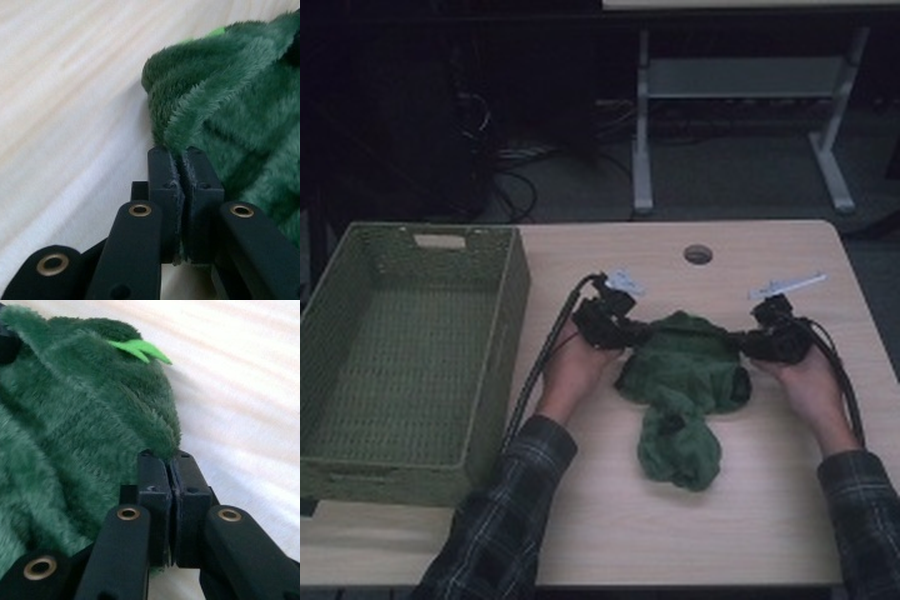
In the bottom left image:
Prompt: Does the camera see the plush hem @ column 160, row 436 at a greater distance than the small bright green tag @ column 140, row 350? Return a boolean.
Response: false

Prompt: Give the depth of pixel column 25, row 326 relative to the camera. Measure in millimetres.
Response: 108 millimetres

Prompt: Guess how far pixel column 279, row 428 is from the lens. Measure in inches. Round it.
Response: 6 inches

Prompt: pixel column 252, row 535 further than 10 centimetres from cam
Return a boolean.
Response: false

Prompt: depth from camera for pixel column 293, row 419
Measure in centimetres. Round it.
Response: 14 centimetres

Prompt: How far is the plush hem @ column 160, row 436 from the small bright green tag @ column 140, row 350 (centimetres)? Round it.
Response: 5 centimetres

